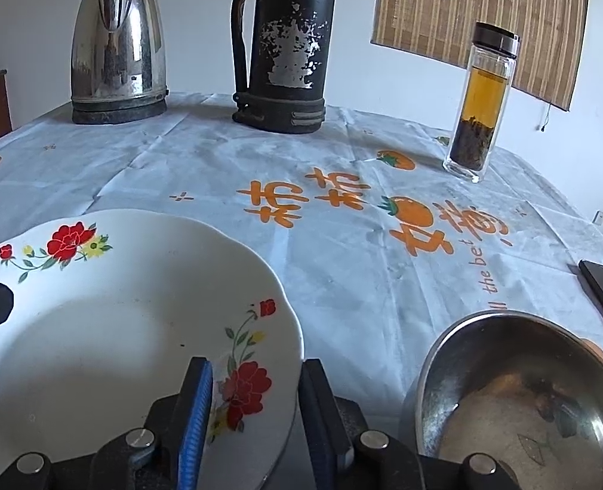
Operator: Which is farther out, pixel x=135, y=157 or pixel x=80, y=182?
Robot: Pixel x=135, y=157
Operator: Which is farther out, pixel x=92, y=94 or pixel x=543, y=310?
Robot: Pixel x=92, y=94
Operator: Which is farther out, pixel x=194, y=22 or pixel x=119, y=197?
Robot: Pixel x=194, y=22
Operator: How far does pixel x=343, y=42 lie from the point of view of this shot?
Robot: 155.7 cm
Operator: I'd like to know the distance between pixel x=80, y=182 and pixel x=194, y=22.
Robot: 158.8 cm
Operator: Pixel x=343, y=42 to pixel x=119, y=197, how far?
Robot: 161.5 cm
